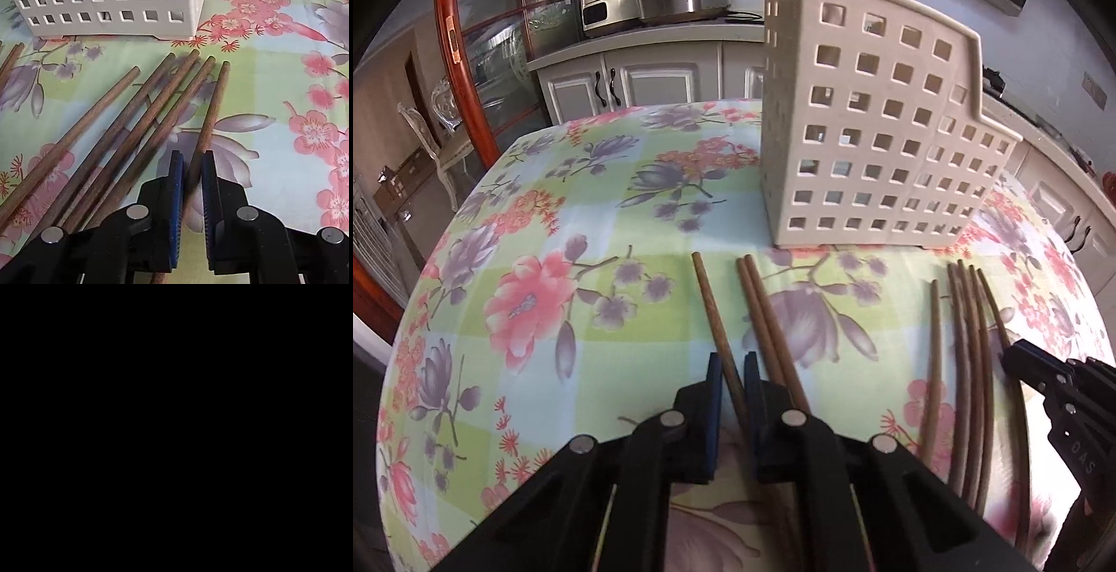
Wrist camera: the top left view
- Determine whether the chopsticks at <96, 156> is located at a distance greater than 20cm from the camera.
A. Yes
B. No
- B
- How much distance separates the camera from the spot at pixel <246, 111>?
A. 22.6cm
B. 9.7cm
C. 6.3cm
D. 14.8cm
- D
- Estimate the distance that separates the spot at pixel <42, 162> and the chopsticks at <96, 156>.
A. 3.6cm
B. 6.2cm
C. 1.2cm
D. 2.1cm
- A
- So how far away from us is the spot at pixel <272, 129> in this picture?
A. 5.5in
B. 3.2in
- A
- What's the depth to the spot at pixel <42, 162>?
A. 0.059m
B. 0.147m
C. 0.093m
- B
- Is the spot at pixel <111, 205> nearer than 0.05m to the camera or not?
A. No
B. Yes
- A
